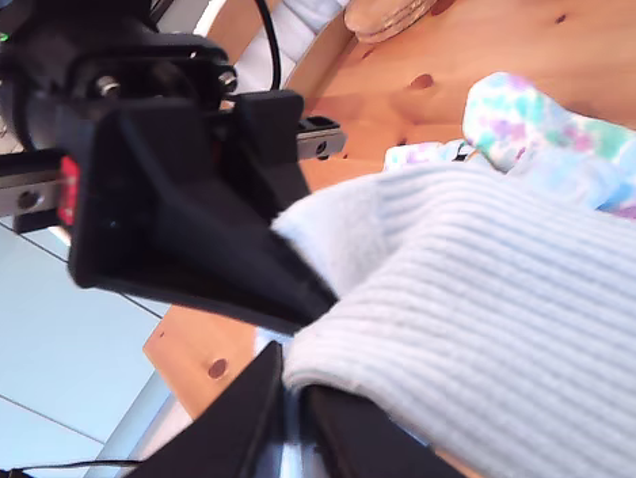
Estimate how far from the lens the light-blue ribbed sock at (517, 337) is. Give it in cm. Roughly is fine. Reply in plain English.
Looking through the camera, the light-blue ribbed sock at (517, 337) is about 12 cm away.
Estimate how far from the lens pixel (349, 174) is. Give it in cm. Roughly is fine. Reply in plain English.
Looking through the camera, pixel (349, 174) is about 65 cm away.
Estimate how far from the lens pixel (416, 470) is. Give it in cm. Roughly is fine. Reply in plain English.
Looking through the camera, pixel (416, 470) is about 8 cm away.
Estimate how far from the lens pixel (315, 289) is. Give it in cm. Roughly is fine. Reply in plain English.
Looking through the camera, pixel (315, 289) is about 15 cm away.
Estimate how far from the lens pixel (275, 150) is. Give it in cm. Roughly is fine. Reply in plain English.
Looking through the camera, pixel (275, 150) is about 19 cm away.
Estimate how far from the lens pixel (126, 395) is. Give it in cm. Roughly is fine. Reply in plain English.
Looking through the camera, pixel (126, 395) is about 201 cm away.
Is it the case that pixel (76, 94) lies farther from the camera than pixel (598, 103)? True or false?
false
